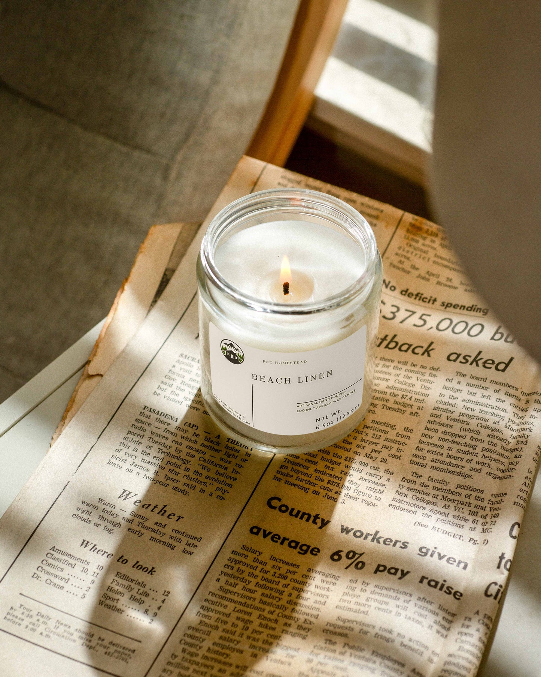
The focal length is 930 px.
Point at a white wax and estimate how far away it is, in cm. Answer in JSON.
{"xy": [303, 254], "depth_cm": 38.7}
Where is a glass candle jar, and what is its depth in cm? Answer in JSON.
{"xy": [288, 319], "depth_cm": 34.7}
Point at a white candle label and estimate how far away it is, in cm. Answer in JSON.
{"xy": [288, 383], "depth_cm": 36.2}
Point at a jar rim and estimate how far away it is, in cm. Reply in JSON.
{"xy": [292, 207], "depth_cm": 40.9}
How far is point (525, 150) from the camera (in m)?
0.218
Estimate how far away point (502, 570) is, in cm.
36.4
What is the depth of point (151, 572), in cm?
36.8
